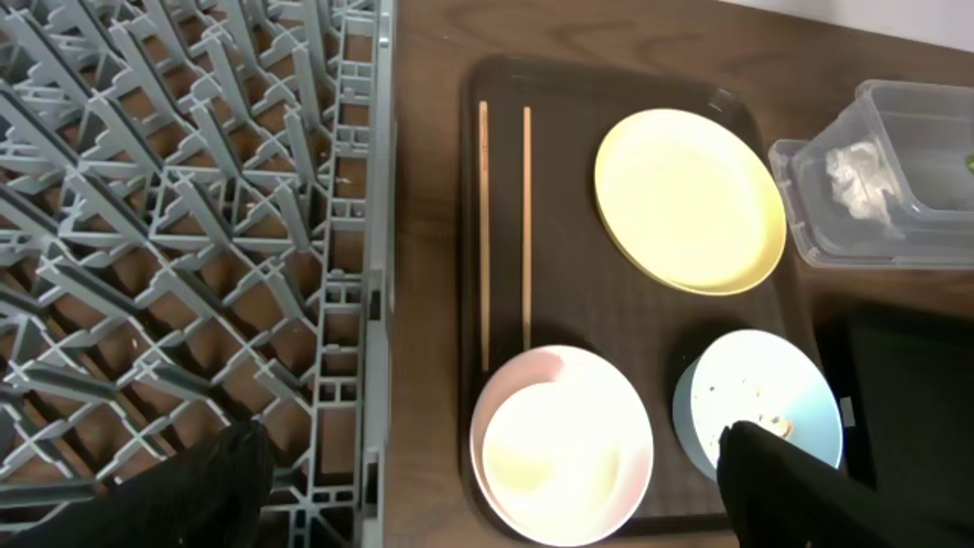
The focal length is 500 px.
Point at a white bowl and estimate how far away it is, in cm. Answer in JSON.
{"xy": [752, 378], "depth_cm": 39.8}
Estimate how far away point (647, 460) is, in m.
0.306
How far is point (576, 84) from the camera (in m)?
0.473
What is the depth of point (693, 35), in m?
0.538
